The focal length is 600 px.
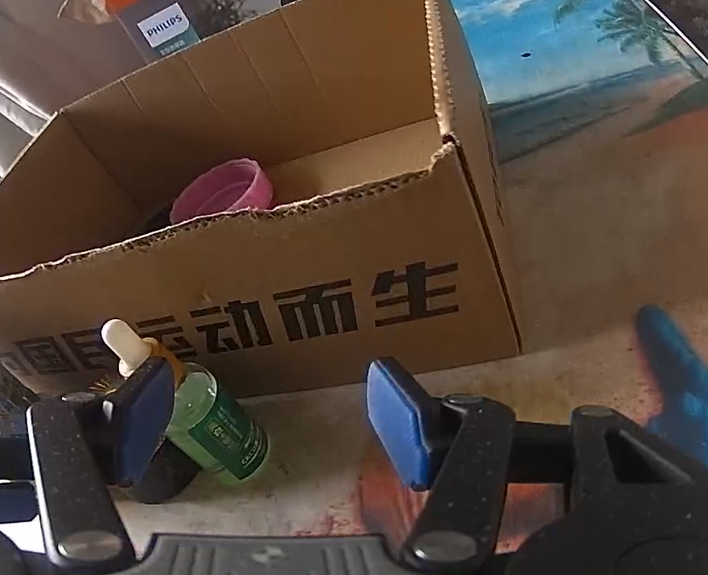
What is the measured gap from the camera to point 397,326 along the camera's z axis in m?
0.242

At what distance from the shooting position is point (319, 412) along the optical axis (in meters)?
0.277

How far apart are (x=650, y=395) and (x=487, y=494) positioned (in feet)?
0.576

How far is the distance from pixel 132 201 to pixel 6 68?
103.7 centimetres

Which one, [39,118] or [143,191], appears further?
[39,118]

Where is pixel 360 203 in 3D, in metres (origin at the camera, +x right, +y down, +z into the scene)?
(0.002, -0.027, 0.194)

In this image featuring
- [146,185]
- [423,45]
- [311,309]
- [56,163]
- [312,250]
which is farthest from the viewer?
[146,185]

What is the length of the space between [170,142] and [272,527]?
31.4 cm

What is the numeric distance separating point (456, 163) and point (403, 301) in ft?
0.219

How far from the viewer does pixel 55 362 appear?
29.6 centimetres

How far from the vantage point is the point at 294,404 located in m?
0.285

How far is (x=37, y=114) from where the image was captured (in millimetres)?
1282

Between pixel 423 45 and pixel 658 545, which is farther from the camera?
pixel 423 45

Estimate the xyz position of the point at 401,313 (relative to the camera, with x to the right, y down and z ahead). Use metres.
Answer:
(0.019, 0.010, 0.236)

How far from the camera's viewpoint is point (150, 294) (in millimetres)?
241

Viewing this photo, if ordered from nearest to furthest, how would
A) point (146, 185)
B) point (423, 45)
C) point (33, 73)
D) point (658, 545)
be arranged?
point (658, 545) < point (423, 45) < point (146, 185) < point (33, 73)

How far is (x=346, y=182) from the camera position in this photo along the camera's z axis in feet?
1.297

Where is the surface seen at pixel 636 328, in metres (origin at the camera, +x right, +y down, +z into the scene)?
(0.122, 0.019, 0.239)

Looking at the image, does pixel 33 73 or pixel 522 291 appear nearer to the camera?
pixel 522 291

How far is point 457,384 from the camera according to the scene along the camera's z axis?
0.846 feet

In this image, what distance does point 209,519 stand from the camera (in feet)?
0.836

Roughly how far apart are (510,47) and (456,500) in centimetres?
43.9

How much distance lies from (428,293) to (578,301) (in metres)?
0.082
